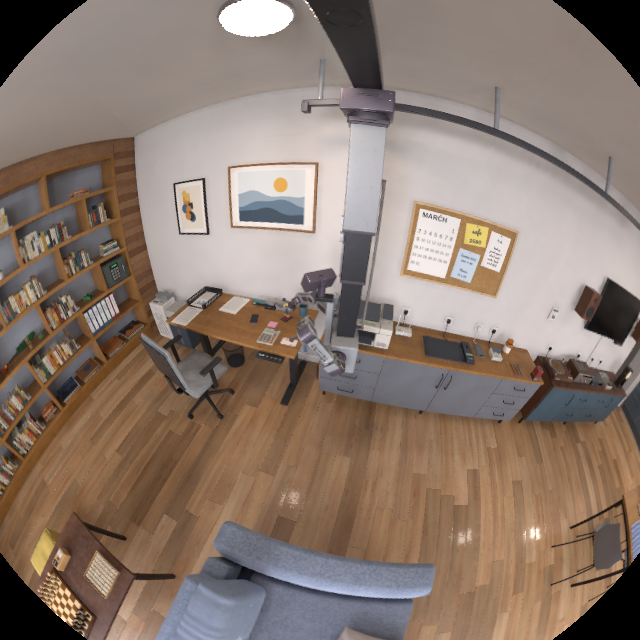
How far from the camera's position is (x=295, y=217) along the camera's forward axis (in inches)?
73.75

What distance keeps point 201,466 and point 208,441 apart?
260 mm

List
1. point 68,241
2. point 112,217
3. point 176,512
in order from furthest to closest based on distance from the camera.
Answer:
point 112,217
point 68,241
point 176,512

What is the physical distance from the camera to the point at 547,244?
1310mm

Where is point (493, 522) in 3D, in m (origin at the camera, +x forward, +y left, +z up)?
(1.116, -1.494, -1.744)

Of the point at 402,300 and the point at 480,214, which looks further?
the point at 402,300

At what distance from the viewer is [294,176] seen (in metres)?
1.67

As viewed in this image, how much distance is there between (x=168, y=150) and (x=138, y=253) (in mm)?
1388

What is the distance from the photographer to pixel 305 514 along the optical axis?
54.10 inches

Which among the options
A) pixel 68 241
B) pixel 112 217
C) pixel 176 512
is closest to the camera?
pixel 176 512

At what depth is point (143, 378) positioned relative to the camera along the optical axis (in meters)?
2.27

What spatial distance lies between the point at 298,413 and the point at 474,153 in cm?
269.7

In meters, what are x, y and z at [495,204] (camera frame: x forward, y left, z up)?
(1.343, -1.360, 0.895)

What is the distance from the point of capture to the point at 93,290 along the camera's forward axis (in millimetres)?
2043

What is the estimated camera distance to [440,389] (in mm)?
1845

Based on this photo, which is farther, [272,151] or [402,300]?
[402,300]

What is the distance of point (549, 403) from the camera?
159.7 cm

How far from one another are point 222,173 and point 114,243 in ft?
5.50

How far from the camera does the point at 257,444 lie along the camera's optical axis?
6.086ft

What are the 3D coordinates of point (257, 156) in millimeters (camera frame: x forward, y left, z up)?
(1640, 528, 1383)

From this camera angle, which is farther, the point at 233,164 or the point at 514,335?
the point at 514,335

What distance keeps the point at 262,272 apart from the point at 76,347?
2.45 m

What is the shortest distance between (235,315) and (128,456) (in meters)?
1.81
